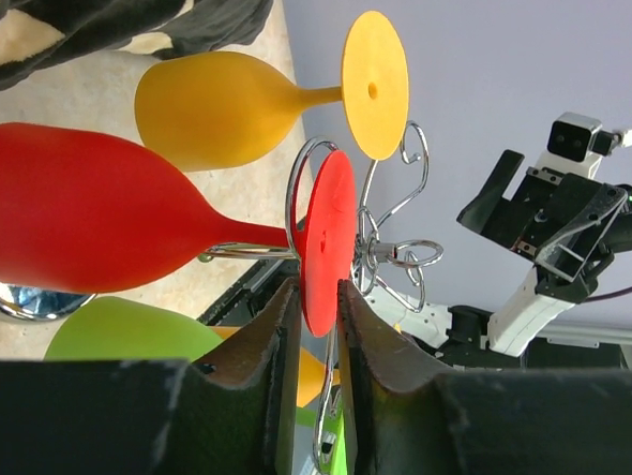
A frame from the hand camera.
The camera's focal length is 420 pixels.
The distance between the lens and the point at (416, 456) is 0.04 metres.
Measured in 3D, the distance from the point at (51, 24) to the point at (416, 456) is 0.34 metres.
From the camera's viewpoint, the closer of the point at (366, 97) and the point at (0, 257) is the point at (0, 257).
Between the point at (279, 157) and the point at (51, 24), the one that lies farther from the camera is the point at (279, 157).
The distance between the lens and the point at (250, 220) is 0.73 metres.
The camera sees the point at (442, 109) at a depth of 0.85 metres.
